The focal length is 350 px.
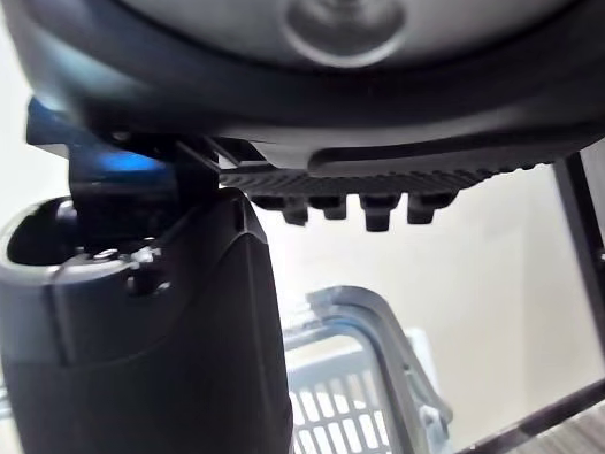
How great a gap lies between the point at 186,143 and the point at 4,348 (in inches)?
1.60

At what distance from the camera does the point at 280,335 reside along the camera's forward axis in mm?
86

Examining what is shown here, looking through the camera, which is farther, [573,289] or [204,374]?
[573,289]

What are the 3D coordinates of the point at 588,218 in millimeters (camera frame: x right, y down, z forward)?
(560, -16, 653)

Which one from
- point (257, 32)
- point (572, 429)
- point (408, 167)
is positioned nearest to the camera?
point (257, 32)

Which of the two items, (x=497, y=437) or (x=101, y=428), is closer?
(x=101, y=428)

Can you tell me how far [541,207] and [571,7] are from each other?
772mm

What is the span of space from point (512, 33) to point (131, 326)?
0.066m

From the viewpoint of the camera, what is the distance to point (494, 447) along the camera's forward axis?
66.7 cm

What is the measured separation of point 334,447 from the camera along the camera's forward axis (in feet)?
1.035

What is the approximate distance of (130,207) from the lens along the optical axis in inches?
2.53

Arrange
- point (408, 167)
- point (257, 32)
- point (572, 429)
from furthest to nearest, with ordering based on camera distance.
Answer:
point (572, 429), point (408, 167), point (257, 32)

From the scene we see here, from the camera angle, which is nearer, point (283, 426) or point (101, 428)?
point (101, 428)

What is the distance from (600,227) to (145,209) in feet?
2.816

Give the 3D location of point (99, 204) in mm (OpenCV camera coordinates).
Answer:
(-36, -4, 65)

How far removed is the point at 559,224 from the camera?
679mm

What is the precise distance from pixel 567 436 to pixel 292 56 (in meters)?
0.883

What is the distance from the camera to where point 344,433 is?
30.9 cm

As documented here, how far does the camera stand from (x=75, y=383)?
5.0 centimetres

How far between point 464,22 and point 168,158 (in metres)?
0.050

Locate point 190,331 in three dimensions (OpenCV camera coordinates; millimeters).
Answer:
(-19, 18, 59)

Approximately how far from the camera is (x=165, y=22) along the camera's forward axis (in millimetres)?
46

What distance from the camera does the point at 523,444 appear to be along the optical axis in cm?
65.1
